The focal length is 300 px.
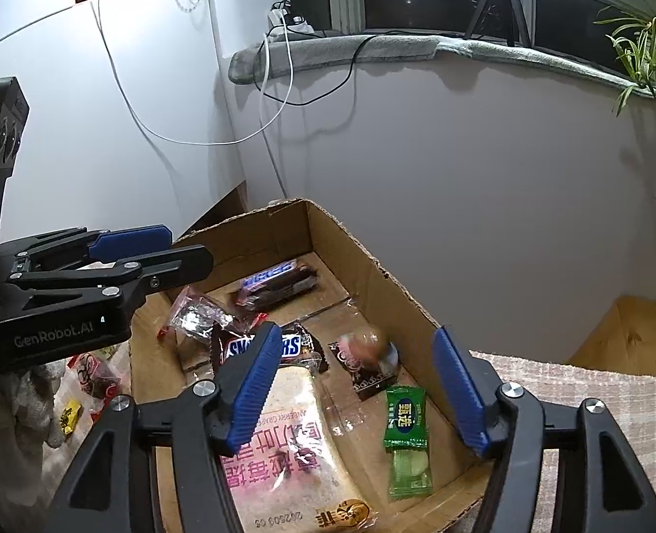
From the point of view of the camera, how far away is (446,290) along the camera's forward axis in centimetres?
68.4

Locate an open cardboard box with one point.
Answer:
[403, 295]

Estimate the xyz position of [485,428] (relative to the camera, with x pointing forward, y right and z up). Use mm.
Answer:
(62, 39, -42)

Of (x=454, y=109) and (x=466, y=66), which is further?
(x=454, y=109)

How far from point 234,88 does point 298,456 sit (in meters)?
0.678

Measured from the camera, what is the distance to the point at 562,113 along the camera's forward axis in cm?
32.5

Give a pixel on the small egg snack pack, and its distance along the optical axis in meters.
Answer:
[366, 344], 0.200 meters

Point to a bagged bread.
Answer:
[294, 453]

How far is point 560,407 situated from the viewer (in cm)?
6.1

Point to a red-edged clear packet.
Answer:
(196, 317)

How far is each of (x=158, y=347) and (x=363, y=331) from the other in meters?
0.156

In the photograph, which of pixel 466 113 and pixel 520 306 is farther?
pixel 520 306

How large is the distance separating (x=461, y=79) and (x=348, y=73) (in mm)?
191

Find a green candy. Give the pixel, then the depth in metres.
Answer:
(405,418), 0.162 metres

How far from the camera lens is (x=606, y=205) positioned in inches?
14.55

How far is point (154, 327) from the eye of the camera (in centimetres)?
21.1

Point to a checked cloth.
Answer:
(648,425)

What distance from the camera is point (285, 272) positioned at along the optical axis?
0.838 feet

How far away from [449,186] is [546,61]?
294 mm

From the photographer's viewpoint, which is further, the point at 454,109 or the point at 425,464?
the point at 454,109

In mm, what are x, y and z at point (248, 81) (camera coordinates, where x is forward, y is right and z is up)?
(528, -174, 377)

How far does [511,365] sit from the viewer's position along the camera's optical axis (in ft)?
0.617

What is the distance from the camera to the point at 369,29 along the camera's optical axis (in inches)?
38.20
